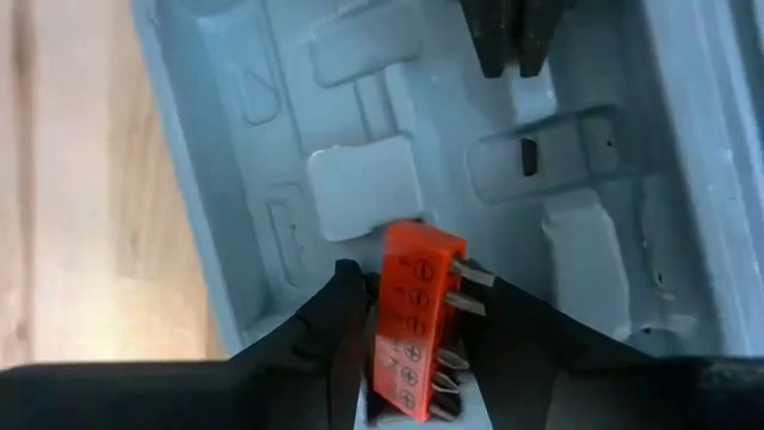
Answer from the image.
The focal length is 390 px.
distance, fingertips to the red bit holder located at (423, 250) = 2.3cm
